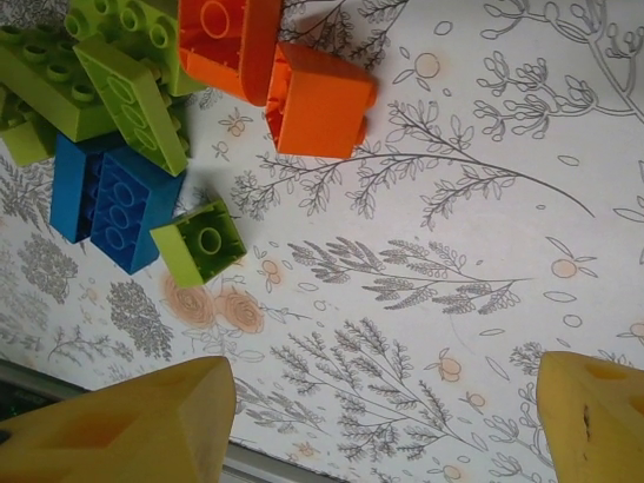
Would the small lime green brick seen at (x=200, y=242) remain out ahead of the end effector after it moves 18 cm forward?
[A] No
[B] Yes
[A] No
For alignment with the small lime green brick seen at (x=200, y=242), would you move the gripper left or right?
[A] right
[B] left
[B] left
